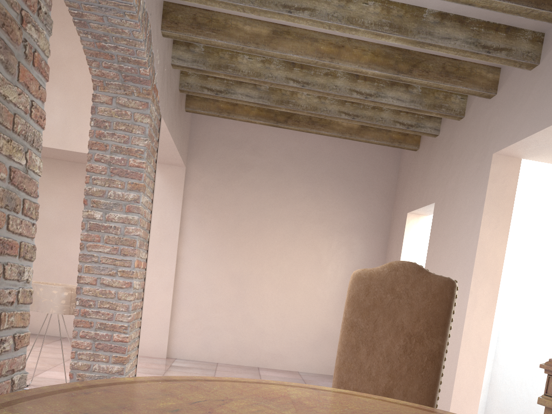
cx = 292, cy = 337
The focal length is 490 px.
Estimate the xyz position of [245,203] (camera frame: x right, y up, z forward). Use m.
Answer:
(-0.56, 1.60, 5.81)

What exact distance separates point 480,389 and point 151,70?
336cm

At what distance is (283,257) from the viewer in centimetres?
594

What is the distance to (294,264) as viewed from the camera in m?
5.97

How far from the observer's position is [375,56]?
361 centimetres

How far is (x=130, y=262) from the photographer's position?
11.5 ft

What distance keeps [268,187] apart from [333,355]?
2194 millimetres

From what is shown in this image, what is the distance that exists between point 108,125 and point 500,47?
266cm

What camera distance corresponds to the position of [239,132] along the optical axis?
18.7 feet

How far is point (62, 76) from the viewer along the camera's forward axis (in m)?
5.43

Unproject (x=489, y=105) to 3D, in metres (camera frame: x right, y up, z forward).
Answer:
(1.54, 1.82, 3.84)

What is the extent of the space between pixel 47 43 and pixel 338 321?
186 inches

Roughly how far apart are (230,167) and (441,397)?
3.59m

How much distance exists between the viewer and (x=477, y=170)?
3.91m

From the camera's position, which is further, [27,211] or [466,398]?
[466,398]

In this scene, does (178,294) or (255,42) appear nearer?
(255,42)

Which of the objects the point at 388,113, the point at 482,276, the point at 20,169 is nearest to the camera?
the point at 20,169

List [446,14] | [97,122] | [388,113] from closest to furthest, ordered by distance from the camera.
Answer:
[446,14] → [97,122] → [388,113]

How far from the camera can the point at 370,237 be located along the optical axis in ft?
19.8

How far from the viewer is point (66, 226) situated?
6258 millimetres

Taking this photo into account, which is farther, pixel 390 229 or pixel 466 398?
pixel 390 229

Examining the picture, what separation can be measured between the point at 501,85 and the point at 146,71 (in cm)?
258

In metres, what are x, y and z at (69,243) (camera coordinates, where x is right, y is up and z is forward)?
(-2.87, 1.21, 6.29)
